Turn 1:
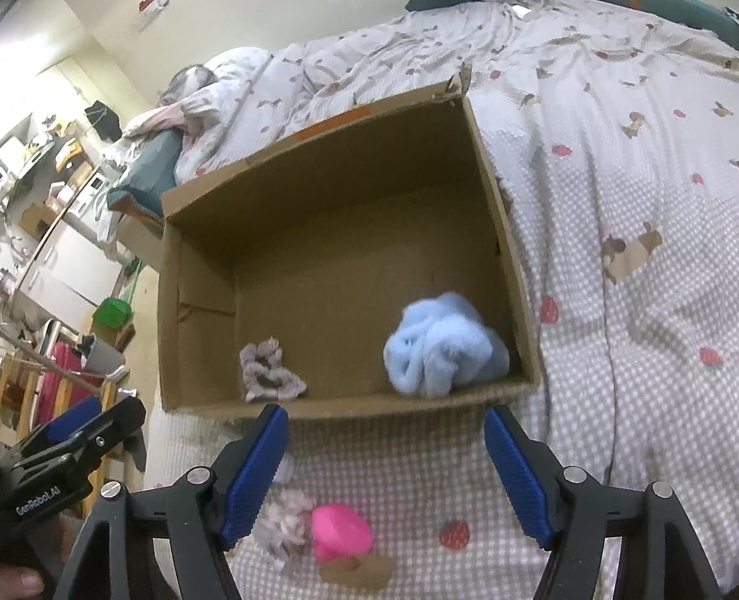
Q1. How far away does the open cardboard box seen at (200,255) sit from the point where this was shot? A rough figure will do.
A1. Approx. 307 millimetres

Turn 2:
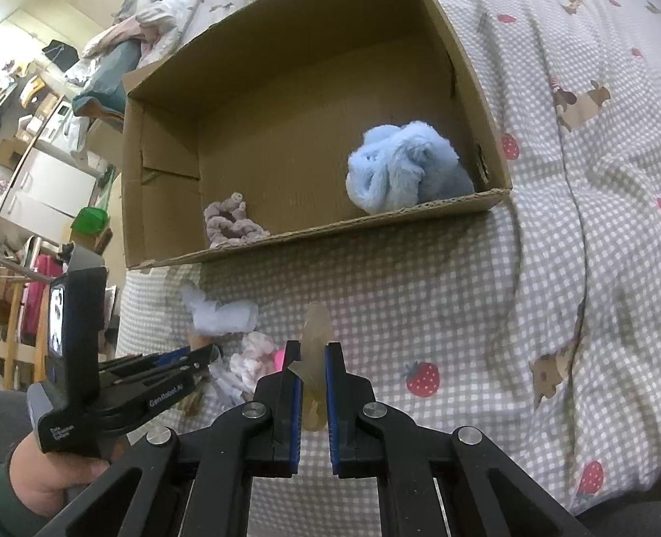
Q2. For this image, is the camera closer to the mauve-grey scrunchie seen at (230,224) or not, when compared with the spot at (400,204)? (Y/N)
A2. N

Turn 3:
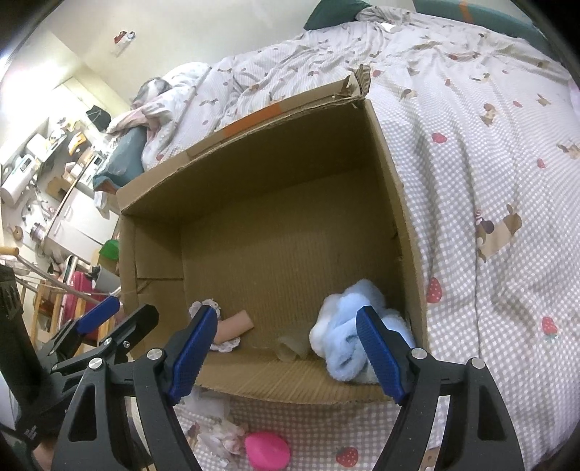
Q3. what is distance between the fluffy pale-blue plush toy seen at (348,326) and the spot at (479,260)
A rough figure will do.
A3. Approx. 156 millimetres

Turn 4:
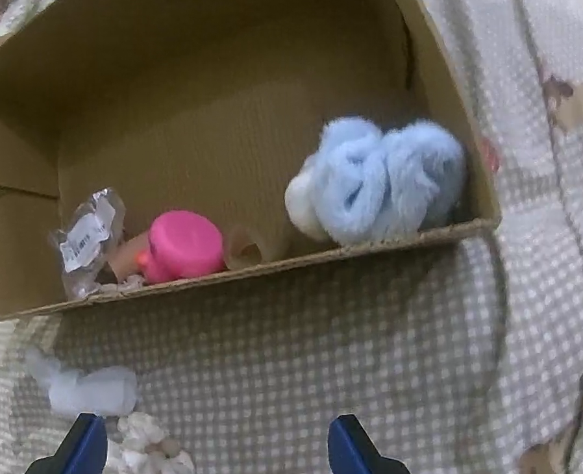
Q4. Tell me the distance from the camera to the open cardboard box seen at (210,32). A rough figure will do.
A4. Approx. 255 millimetres

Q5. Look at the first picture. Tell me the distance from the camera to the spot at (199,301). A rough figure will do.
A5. Approx. 297 millimetres

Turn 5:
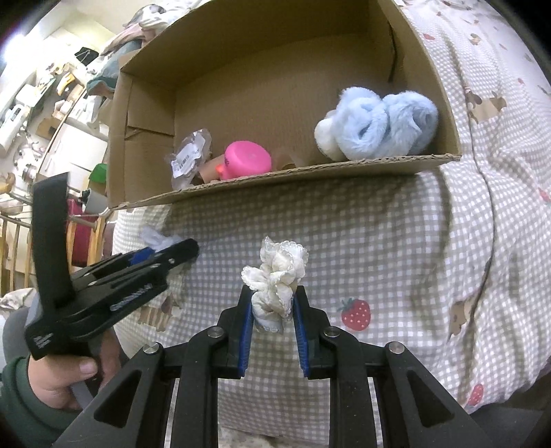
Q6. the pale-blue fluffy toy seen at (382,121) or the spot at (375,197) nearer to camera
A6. The pale-blue fluffy toy seen at (382,121)

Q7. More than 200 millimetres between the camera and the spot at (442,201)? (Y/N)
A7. N

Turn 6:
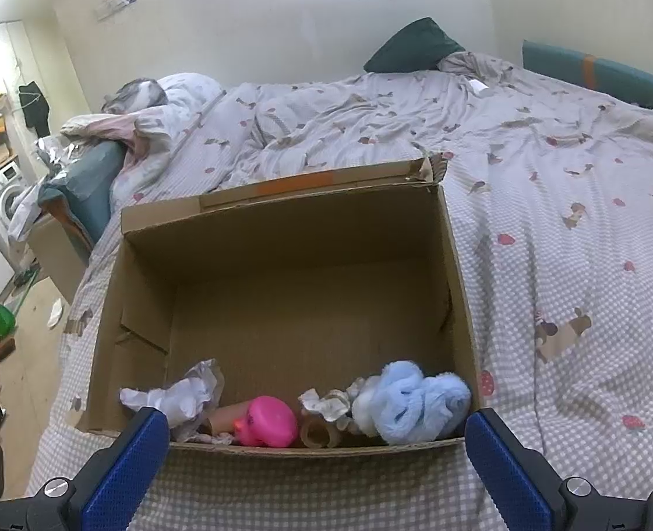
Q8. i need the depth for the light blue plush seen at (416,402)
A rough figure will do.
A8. Approx. 198 millimetres

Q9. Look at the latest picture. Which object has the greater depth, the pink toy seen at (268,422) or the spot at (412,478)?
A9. The pink toy seen at (268,422)

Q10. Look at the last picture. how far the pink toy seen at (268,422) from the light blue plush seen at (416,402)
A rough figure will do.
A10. Approx. 117 millimetres

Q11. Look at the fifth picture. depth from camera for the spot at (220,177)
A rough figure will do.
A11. Approx. 190 millimetres

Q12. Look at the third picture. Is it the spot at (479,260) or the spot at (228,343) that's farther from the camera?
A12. The spot at (228,343)

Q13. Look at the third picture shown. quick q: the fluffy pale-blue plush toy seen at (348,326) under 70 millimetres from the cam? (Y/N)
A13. N

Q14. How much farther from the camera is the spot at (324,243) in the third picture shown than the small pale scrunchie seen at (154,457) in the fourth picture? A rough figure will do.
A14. 52 millimetres

